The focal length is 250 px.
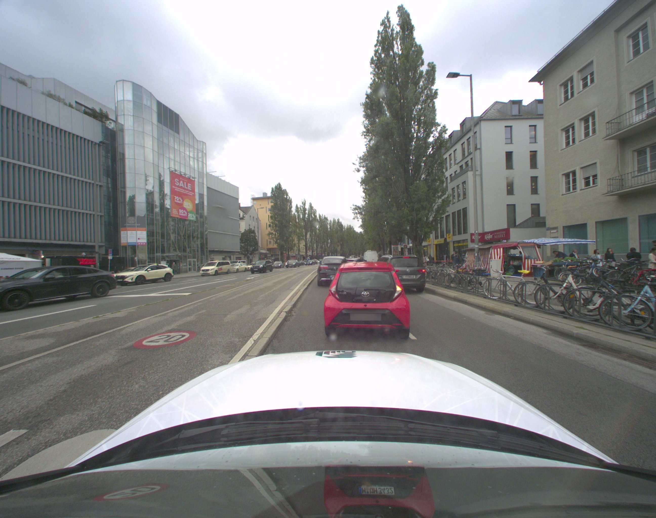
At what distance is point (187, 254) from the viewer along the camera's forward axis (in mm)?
37021

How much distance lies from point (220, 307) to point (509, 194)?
3743 centimetres

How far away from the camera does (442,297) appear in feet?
30.6

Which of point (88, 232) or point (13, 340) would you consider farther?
point (88, 232)

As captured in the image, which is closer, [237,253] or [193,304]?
[193,304]

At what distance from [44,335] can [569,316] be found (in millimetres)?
11059

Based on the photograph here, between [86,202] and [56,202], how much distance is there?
10.3ft

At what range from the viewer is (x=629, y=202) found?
16.7 meters

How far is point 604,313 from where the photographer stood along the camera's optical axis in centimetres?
482

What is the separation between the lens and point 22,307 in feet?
32.4

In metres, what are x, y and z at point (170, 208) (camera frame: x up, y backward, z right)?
(7.24, -36.56, -24.16)

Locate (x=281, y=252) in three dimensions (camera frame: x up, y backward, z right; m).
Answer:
(1.57, -75.55, -15.66)

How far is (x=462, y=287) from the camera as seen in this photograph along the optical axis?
9833 millimetres

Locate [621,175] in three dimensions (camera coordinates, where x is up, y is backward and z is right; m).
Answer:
(5.64, -17.11, 20.16)

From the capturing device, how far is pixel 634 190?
52.4 ft

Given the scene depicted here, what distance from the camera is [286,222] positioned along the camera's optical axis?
7544 cm

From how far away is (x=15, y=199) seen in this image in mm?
25577

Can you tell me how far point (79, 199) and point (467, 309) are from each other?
42947mm

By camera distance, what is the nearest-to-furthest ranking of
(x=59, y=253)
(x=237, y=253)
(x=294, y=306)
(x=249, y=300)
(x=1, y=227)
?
(x=294, y=306)
(x=249, y=300)
(x=1, y=227)
(x=59, y=253)
(x=237, y=253)

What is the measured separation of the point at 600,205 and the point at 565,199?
3007 millimetres

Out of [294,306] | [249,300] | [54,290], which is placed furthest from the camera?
[54,290]

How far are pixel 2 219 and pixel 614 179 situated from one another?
174 feet

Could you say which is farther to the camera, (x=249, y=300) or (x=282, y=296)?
(x=282, y=296)
